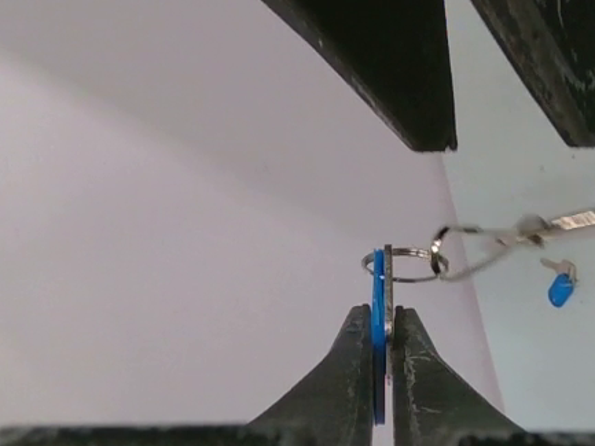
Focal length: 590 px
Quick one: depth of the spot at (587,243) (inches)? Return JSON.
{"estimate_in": 20.5}
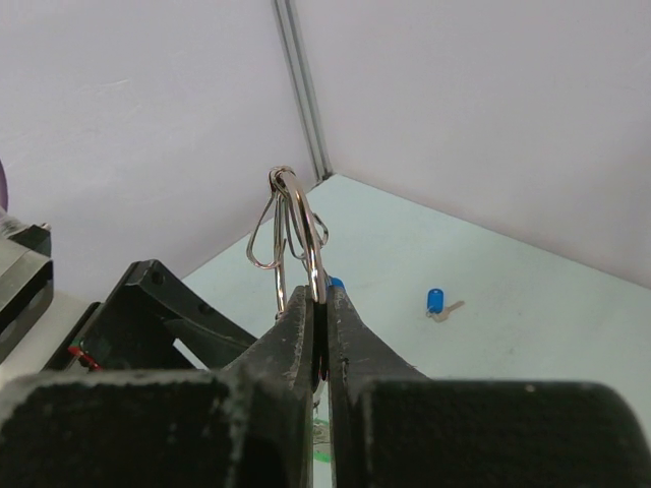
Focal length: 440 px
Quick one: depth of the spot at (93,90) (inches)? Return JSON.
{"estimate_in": 25.7}
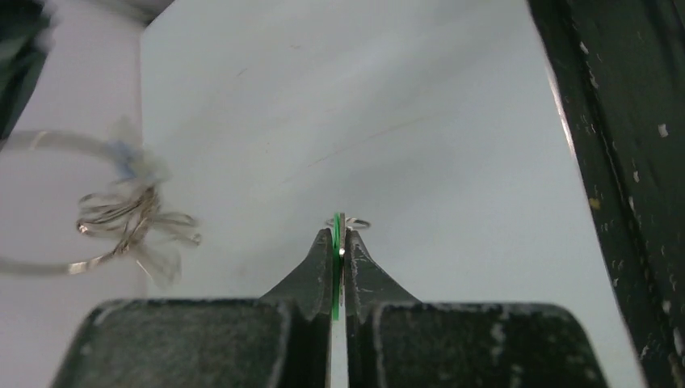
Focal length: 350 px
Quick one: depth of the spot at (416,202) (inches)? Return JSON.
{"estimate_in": 14.4}
